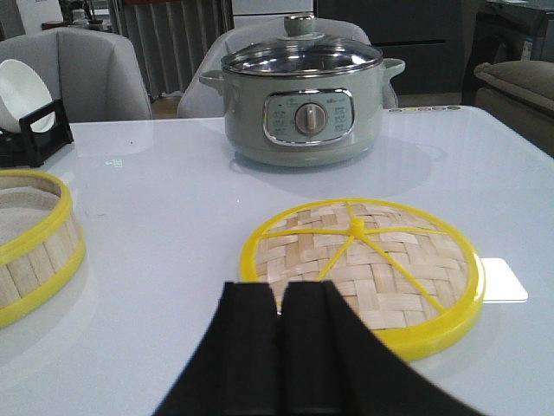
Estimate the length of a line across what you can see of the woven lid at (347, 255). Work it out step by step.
Actual span: about 21.5 cm
Opposite edges: (267, 221), (477, 312)
Apparent span = sqrt((477 - 267)^2 + (312 - 221)^2) = 229 px
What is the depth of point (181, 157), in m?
0.69
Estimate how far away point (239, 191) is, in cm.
57.0
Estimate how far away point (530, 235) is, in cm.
44.7
